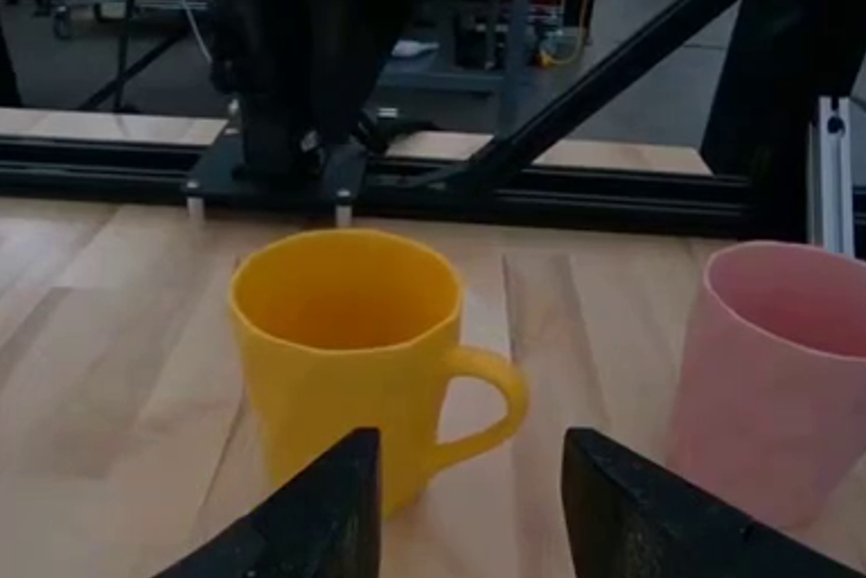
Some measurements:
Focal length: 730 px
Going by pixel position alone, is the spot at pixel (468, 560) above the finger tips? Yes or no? No.
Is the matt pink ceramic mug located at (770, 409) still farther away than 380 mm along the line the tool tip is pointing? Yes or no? no
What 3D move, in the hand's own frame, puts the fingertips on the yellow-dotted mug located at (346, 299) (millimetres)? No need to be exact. Shift 42 mm left, 34 mm down and 204 mm forward.
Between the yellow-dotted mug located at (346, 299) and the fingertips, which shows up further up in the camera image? In the camera image, the yellow-dotted mug located at (346, 299) appears further up.
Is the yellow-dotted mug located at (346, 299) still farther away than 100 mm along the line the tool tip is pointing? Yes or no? yes
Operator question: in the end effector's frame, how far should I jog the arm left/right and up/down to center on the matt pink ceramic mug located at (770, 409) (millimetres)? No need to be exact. Move 125 mm right and 65 mm down.
